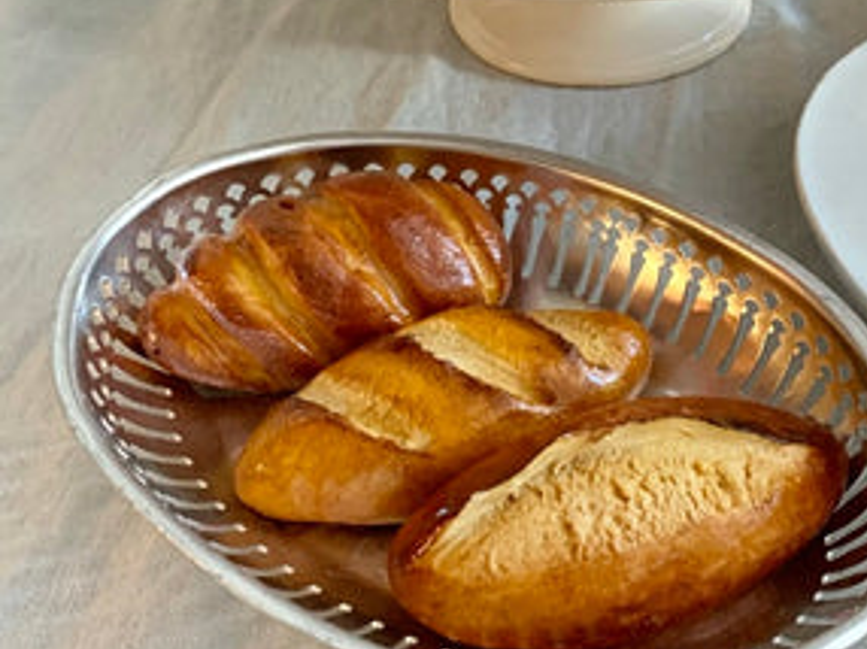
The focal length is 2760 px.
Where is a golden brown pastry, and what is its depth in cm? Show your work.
Position in the image: (619, 526)
Edges: (395, 592), (844, 459)
Span in pixels = √((844 − 395)² + (592 − 459)²) = 468 px
Actual span ≈ 11.7 cm
Depth = focal length × actual span / span in pixels = 2760 × 11.7 / 468 = 69.0 cm
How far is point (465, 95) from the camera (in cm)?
99.9
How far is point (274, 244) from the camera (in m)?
0.77
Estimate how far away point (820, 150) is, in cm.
87.6
